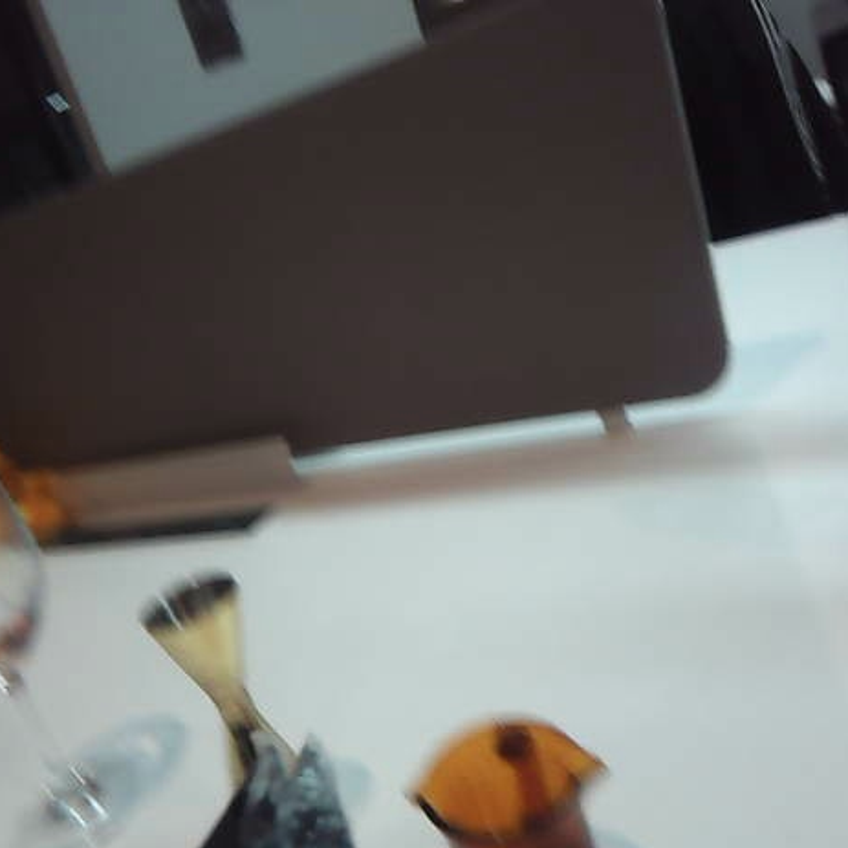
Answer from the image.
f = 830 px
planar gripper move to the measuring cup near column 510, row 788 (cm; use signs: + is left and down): [-5.8, +19.3]
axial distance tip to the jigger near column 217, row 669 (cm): 19.4
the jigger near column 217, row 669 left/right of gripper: left
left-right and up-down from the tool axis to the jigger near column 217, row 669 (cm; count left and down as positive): [+6.2, +19.5]
